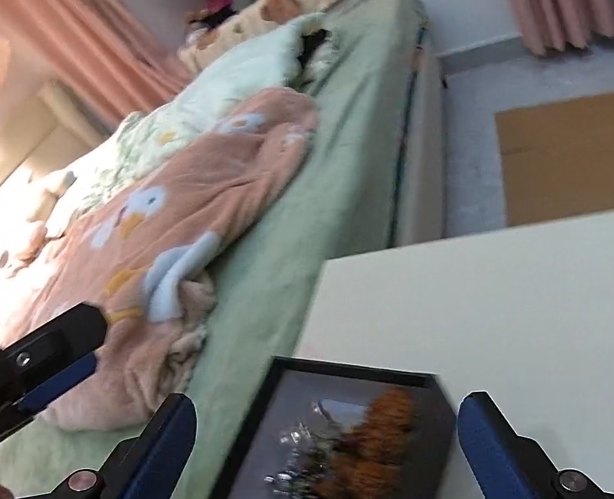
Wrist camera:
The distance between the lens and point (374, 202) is 52 cm.
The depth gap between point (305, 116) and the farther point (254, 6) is 89 cm.
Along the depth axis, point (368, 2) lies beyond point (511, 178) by 32 cm.
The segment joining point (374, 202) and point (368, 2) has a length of 112 cm.
